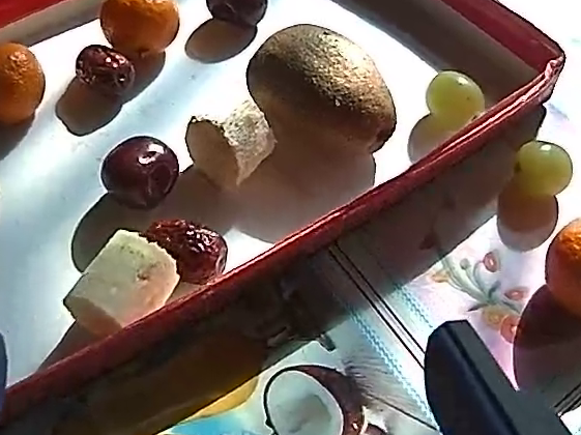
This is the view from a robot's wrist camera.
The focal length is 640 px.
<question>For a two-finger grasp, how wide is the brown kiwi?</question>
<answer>57 mm</answer>
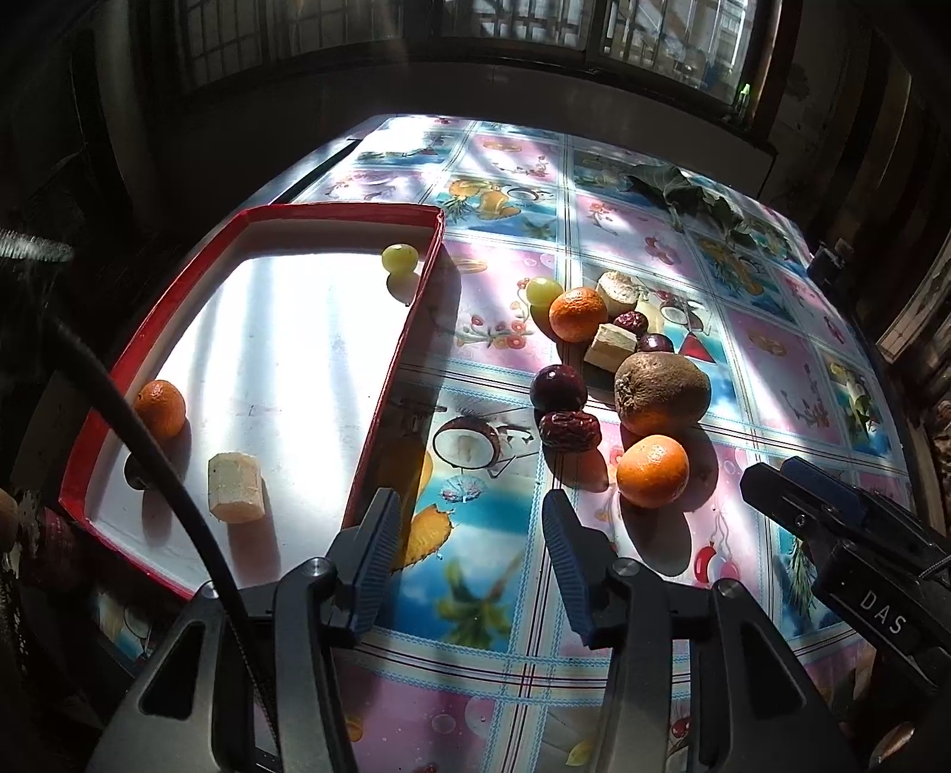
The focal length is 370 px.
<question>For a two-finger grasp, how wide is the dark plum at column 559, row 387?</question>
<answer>30 mm</answer>
